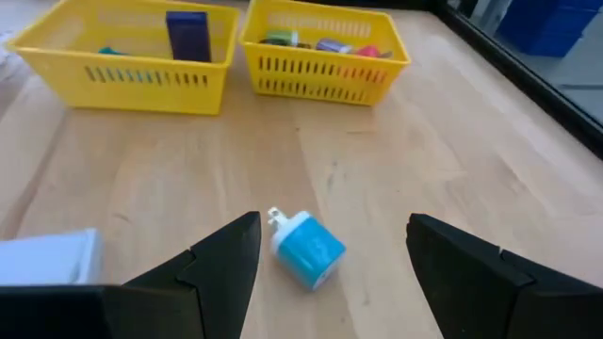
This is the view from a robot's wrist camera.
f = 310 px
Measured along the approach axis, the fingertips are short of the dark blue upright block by 19 cm.
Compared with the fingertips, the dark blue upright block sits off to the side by 11 cm to the left.
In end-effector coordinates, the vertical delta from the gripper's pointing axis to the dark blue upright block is 7 cm up.
